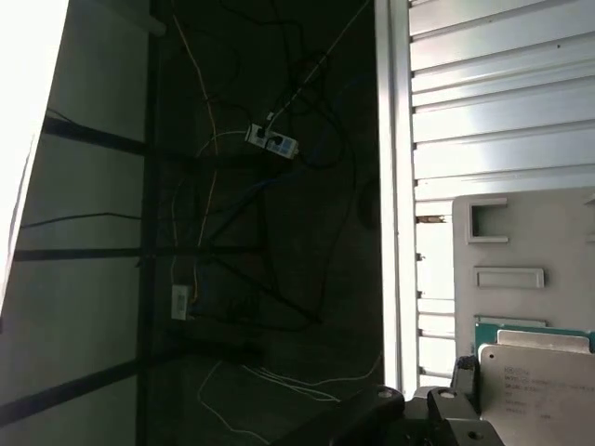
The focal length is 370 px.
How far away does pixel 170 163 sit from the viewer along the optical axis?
150.7 centimetres

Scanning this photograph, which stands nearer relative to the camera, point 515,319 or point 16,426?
point 515,319

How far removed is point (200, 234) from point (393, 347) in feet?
3.794

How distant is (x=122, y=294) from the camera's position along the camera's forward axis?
1539 mm

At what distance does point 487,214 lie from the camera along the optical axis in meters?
0.340

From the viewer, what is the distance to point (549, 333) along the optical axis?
13.7 cm

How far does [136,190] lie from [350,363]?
1117mm

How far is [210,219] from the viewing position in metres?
1.406

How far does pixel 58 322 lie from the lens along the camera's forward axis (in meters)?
1.303

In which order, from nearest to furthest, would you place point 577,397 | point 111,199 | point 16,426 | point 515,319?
point 577,397 < point 515,319 < point 16,426 < point 111,199

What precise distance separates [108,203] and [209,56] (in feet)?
2.324

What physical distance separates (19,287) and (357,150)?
1.160 meters

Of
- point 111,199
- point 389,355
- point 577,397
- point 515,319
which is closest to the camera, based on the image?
point 577,397

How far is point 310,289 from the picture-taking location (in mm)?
1221

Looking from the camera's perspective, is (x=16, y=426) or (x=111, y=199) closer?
(x=16, y=426)

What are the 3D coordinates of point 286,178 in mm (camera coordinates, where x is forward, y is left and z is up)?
(1273, 31, 177)

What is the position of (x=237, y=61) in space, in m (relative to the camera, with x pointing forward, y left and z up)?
(1.381, 0.219, 0.635)

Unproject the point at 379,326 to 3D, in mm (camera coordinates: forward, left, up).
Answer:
(1117, -255, -293)

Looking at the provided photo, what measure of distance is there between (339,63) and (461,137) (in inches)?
37.86

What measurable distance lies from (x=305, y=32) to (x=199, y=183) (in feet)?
2.192

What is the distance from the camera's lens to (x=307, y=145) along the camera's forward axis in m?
1.242

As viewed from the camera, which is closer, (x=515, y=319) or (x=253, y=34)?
(x=515, y=319)

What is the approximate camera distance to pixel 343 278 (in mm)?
1172
